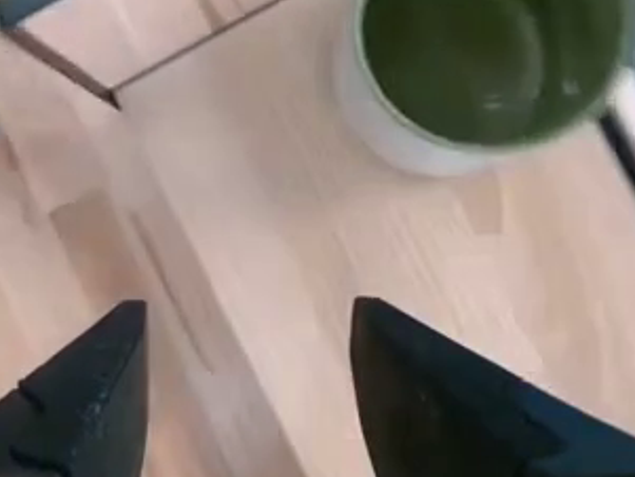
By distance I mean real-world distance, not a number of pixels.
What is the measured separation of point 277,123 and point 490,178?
0.103m

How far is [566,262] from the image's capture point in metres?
0.345

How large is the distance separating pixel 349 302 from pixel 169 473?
0.150 m

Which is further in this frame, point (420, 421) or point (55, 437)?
point (420, 421)

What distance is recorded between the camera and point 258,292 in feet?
1.116

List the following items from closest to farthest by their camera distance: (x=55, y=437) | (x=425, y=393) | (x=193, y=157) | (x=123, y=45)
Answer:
1. (x=55, y=437)
2. (x=425, y=393)
3. (x=193, y=157)
4. (x=123, y=45)

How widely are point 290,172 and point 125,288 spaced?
122mm

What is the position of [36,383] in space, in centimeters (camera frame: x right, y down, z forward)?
(-3.0, 1.6, 7.1)

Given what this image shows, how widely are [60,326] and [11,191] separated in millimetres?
84

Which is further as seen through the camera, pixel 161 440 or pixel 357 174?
pixel 161 440

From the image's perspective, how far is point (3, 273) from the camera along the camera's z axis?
1.241 feet

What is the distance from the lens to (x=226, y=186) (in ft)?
1.106

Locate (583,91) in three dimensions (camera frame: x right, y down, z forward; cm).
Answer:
(9.3, -5.3, 26.4)

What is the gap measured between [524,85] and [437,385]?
28.1 centimetres

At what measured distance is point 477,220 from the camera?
1.122 feet

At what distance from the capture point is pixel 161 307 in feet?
1.257

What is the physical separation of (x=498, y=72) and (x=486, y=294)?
0.340 feet

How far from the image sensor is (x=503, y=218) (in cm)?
34.2

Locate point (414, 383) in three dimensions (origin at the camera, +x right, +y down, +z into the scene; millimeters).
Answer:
(11, 17, 85)

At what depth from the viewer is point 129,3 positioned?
1.232ft

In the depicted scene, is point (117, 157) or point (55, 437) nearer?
point (55, 437)

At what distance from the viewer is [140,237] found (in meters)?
0.381

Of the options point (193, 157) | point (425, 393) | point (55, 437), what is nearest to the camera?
point (55, 437)
